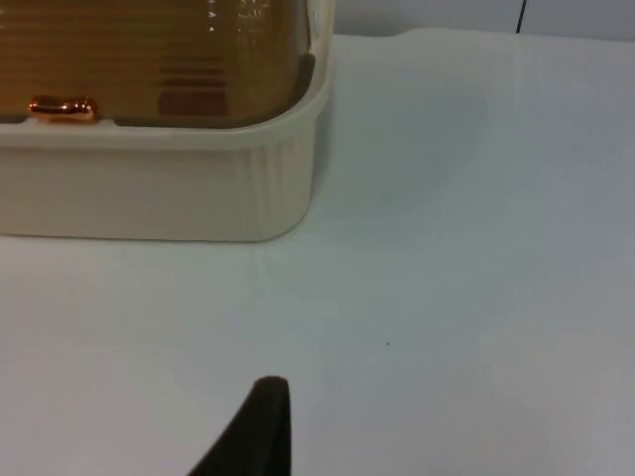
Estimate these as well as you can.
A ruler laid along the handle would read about 4 centimeters.
